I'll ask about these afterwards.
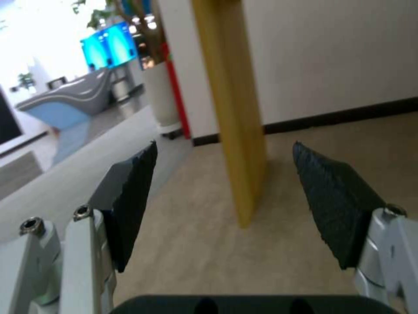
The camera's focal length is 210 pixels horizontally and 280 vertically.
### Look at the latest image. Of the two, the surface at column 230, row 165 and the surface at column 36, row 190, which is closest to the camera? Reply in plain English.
The nearer to the camera, of the surface at column 230, row 165 and the surface at column 36, row 190, is the surface at column 230, row 165.

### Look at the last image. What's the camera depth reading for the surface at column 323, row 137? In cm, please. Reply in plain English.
The distance between the lens and the surface at column 323, row 137 is 99.8 centimetres.

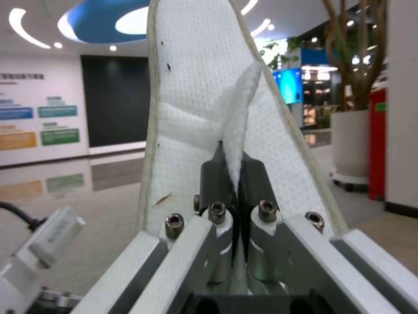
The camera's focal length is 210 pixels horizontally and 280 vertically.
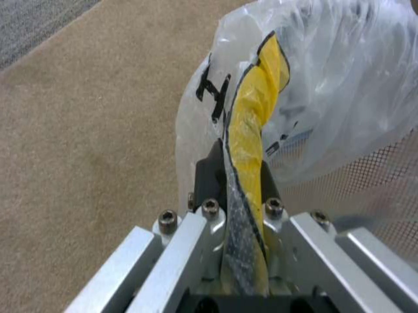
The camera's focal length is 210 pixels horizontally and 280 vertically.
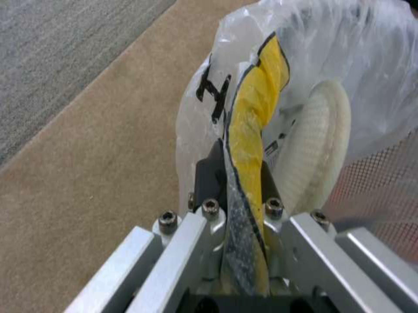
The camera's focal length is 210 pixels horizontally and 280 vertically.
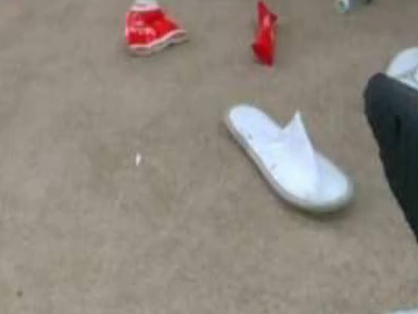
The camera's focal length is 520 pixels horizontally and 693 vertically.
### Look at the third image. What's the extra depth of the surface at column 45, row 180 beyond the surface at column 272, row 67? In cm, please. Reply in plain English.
The distance from the camera to the surface at column 45, row 180 minus the distance to the surface at column 272, row 67 comes out to 23.8 centimetres.

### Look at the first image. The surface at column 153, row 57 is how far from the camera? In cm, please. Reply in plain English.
The camera is separated from the surface at column 153, row 57 by 166.8 centimetres.

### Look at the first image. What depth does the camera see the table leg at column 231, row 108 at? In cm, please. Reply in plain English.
Measured from the camera, the table leg at column 231, row 108 is 62.3 centimetres away.

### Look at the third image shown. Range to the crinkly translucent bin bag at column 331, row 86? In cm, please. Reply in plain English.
Looking through the camera, the crinkly translucent bin bag at column 331, row 86 is about 15.0 centimetres away.

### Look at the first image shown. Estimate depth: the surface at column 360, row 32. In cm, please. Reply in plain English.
The surface at column 360, row 32 has a depth from the camera of 91.4 centimetres.

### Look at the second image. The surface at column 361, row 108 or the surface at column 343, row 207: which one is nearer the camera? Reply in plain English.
The nearer to the camera, of the surface at column 361, row 108 and the surface at column 343, row 207, is the surface at column 343, row 207.

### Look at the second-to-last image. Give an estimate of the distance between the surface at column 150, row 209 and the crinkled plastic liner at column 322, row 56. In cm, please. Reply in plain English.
Measured point to point, the surface at column 150, row 209 and the crinkled plastic liner at column 322, row 56 are 34.5 centimetres apart.

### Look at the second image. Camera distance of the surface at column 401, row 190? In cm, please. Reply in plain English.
The depth of the surface at column 401, row 190 is 119.3 centimetres.

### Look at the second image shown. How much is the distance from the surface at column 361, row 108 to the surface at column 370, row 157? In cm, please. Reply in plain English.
Measured in 3D, the distance from the surface at column 361, row 108 to the surface at column 370, row 157 is 34.3 centimetres.

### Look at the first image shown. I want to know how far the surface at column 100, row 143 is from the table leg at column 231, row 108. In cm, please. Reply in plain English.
The actual distance between the surface at column 100, row 143 and the table leg at column 231, row 108 is close to 259.8 centimetres.

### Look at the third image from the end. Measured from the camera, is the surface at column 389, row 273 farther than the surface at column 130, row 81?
no

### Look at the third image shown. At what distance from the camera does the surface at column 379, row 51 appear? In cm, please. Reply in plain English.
Measured from the camera, the surface at column 379, row 51 is 14.4 centimetres away.

